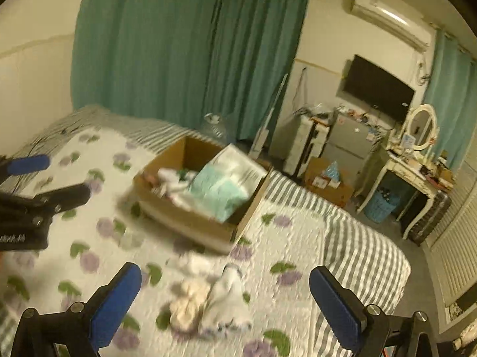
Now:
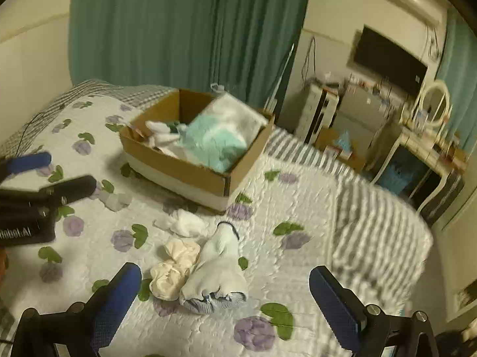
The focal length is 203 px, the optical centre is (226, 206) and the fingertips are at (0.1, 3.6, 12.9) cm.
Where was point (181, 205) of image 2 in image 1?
[190, 247]
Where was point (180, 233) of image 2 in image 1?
[191, 272]
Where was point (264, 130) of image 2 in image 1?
[264, 182]
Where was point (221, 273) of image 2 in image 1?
[232, 308]
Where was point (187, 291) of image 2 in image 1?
[205, 323]
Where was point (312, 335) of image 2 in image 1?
[305, 353]
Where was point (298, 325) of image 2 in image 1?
[294, 345]
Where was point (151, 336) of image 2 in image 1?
out of view
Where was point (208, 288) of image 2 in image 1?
[223, 320]
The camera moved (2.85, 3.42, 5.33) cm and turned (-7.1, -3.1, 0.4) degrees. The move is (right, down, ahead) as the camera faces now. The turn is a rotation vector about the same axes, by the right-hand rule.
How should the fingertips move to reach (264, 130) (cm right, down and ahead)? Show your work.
Match in image 1: (264, 182)
Lens distortion: too large to triangulate
Depth by eye ~ 31.4 cm
Right of the camera ~ 6.2 cm
Down from the camera ~ -12.7 cm
From the fingertips = (right, down, depth) - fingertips = (6.2, -12.7, 31.4) - (0.1, 3.6, 12.9) = (6.1, -16.3, 18.5) cm
Between the fingers? no
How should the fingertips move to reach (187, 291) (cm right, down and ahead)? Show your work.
Match in image 1: (205, 323)
Lens distortion: large, but it has little effect on this depth
Corrected for the turn = (205, 323) rotated by (7.1, 3.1, -0.4) degrees = (218, 291)
Disparity in x = 218 - 187 = 31 px
Pixels from centre = 218 - 226 = -8 px
Depth = (focal length * move right - pixels from centre * move ahead) / disparity = (203 * 2.85 - (-8) * 5.33) / 31 = (578.55 - (-42.64)) / 31 = 621.19 / 31 = 20.0 cm
Right of the camera ~ -4.2 cm
Down from the camera ~ 9.1 cm
From the fingertips = (right, down, depth) - fingertips = (-4.2, 9.1, 20.0) - (0.1, 3.6, 12.9) = (-4.3, 5.5, 7.1) cm
Between the fingers? no
